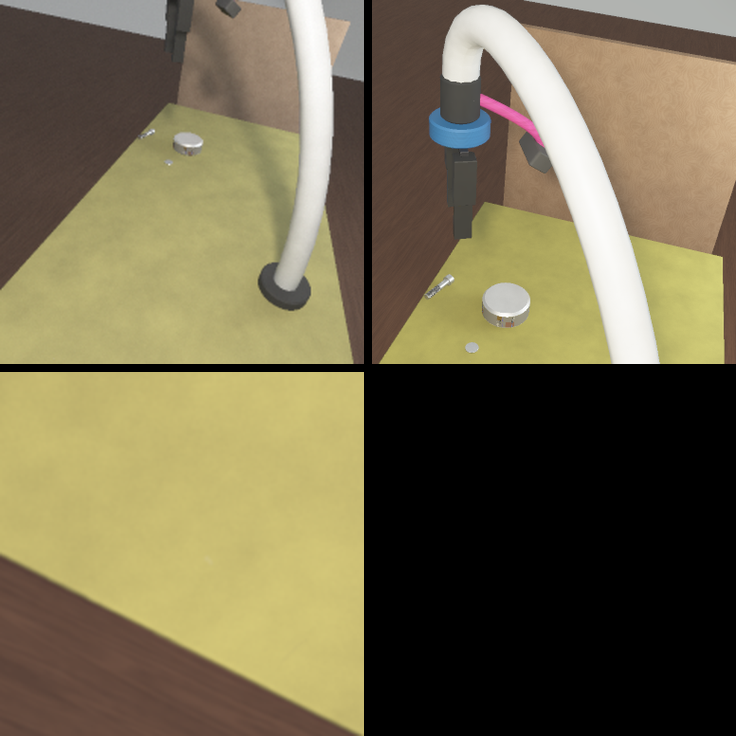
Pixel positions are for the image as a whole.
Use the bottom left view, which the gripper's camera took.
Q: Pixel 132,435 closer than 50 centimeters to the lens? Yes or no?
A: Yes
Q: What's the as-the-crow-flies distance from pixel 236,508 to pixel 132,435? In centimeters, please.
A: distance from pixel 236,508 to pixel 132,435 is roughly 4.3 centimeters
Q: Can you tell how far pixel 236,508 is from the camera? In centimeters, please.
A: From the lens, pixel 236,508 is about 43.1 centimeters away.
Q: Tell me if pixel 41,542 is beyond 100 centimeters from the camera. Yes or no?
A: No
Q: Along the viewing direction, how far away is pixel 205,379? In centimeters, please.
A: The camera is separated from pixel 205,379 by 40.8 centimeters.
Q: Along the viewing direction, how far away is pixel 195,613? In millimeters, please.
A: The z-distance from the camera to pixel 195,613 is 450 millimeters.
